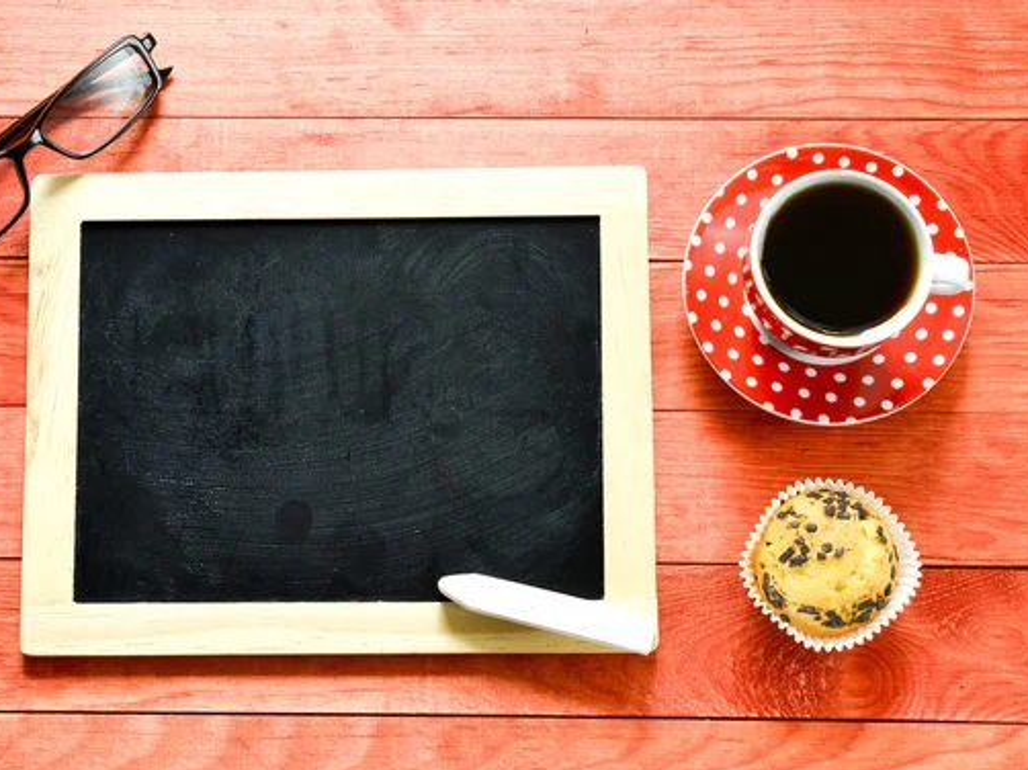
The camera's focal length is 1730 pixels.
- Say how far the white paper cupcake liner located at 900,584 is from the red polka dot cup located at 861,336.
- The distance separating the white paper cupcake liner located at 900,584 and the red polka dot cup located at 861,336 is roughly 11.5 cm.
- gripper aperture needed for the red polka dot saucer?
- Measured across, the red polka dot saucer comes to 12.0 cm.
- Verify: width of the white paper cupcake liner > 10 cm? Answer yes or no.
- no
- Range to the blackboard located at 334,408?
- Measured from the camera, the blackboard located at 334,408 is 73.0 cm away.
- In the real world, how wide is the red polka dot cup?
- Side to side, the width of the red polka dot cup is about 8.9 cm.
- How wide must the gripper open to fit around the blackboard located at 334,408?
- The width of the blackboard located at 334,408 is 26.5 cm.
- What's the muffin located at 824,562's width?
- For the muffin located at 824,562, the width is 5.9 cm.
